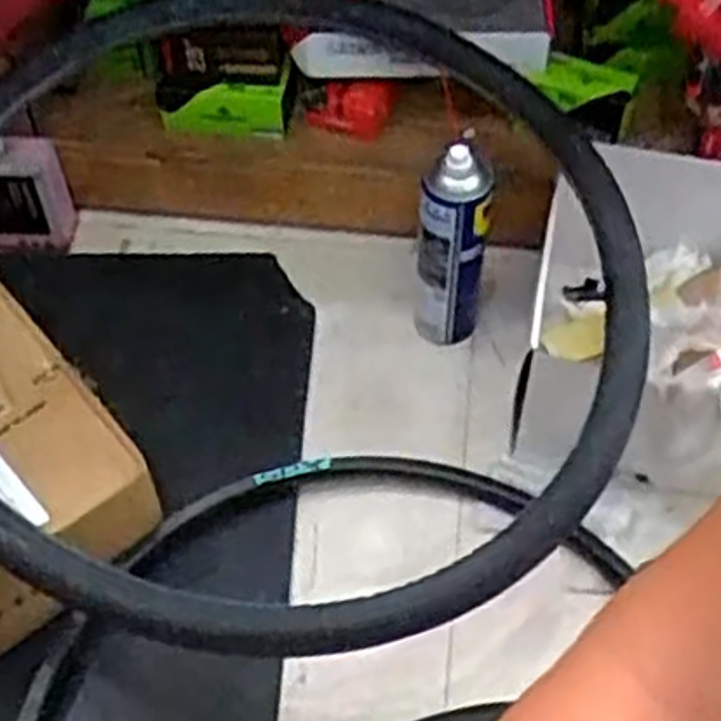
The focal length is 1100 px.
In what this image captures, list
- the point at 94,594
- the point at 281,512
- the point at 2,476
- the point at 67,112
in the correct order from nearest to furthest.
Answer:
the point at 94,594 → the point at 2,476 → the point at 281,512 → the point at 67,112

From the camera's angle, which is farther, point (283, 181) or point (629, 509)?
point (283, 181)

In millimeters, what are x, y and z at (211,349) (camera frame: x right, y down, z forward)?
(-167, -13, 1247)

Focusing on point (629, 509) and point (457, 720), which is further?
point (629, 509)

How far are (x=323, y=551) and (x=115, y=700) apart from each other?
0.21 metres

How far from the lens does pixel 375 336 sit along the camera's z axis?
117.7 cm

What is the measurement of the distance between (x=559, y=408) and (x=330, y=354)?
0.25 m

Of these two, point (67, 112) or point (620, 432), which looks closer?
point (620, 432)

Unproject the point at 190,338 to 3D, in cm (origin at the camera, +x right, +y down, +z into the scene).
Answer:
(-19.0, -2.5, 124.7)

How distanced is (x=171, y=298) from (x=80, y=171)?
169 mm

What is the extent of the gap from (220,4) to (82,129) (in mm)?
197

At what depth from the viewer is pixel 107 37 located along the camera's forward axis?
1.09 metres

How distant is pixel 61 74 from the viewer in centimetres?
110.1

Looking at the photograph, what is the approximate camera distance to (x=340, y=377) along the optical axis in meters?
1.12

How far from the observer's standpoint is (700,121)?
45.02 inches

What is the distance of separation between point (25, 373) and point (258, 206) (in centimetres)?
36.6

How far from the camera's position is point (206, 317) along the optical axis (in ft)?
4.12

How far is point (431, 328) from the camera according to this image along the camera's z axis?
3.779 ft

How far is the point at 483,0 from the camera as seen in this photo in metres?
1.14

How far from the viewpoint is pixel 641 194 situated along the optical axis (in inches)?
44.90

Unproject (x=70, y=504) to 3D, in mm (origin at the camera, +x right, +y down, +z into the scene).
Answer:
(-233, 115, 901)

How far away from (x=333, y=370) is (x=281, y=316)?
0.15 metres

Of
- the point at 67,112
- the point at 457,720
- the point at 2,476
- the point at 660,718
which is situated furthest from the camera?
the point at 67,112
